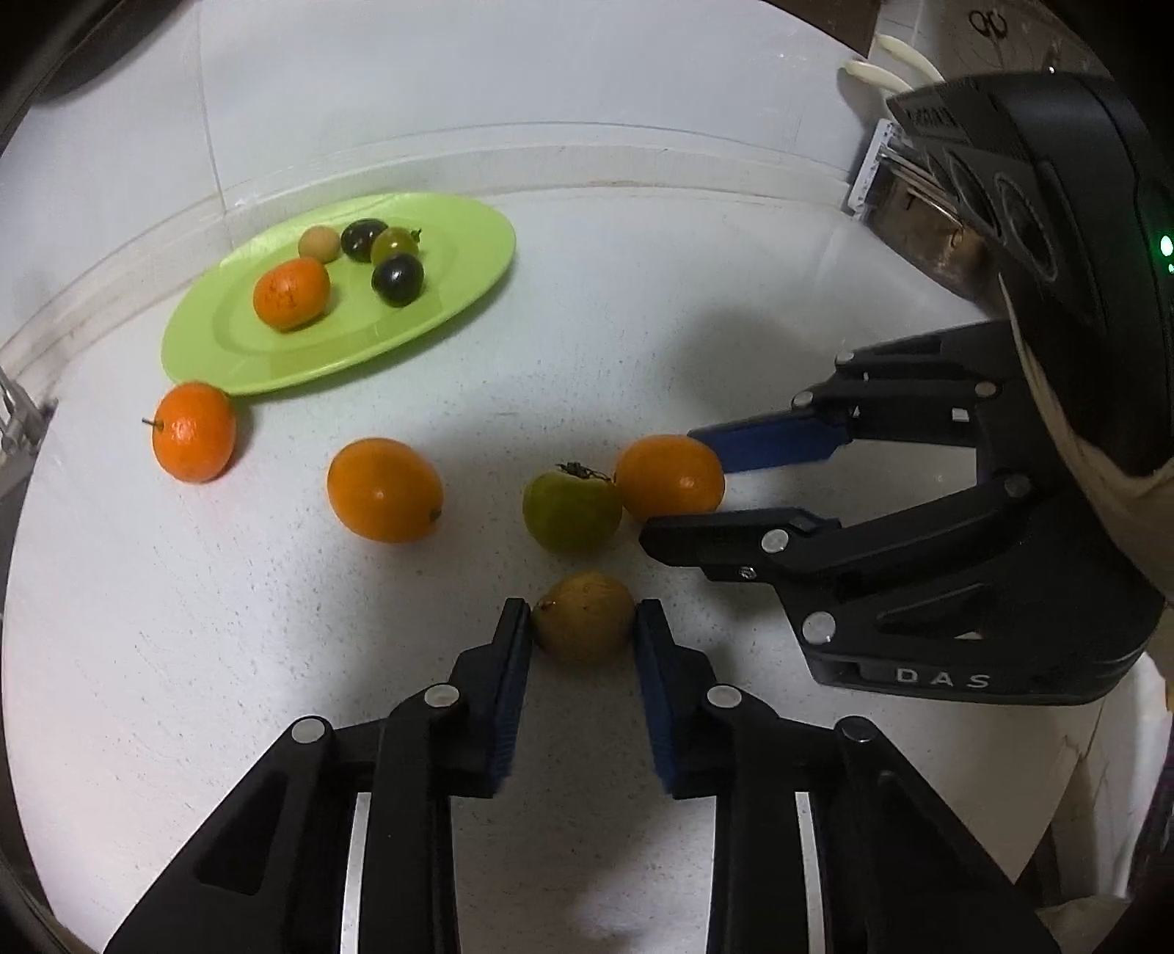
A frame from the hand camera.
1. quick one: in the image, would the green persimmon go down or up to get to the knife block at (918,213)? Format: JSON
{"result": "up"}
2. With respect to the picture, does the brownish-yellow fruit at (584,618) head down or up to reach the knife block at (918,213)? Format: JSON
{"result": "up"}
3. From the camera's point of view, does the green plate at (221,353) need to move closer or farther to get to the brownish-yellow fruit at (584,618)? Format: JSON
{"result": "closer"}
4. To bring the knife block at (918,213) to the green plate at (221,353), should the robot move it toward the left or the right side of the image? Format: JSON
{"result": "left"}
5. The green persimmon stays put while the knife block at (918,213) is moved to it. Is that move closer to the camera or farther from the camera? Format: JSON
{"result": "closer"}
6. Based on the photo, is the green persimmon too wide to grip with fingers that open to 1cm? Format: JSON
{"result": true}
